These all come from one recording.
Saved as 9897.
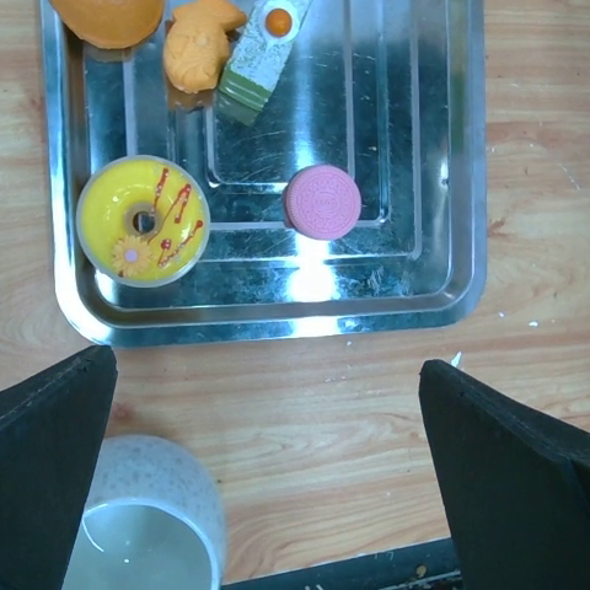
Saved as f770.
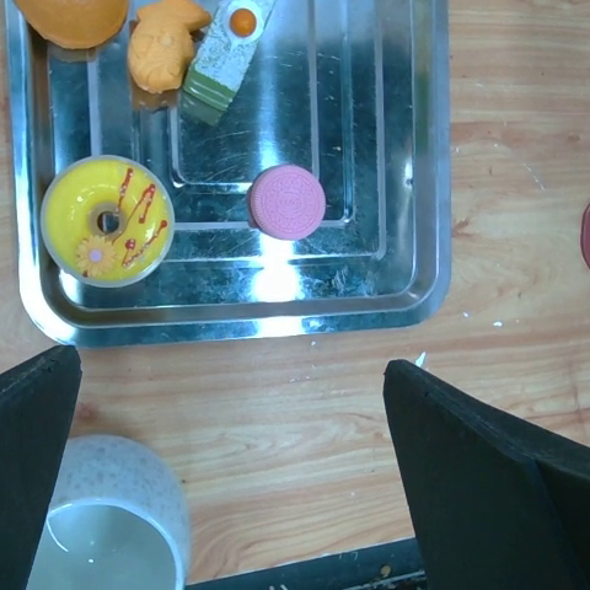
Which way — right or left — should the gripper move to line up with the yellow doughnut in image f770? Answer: left
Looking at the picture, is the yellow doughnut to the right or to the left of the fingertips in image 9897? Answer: left
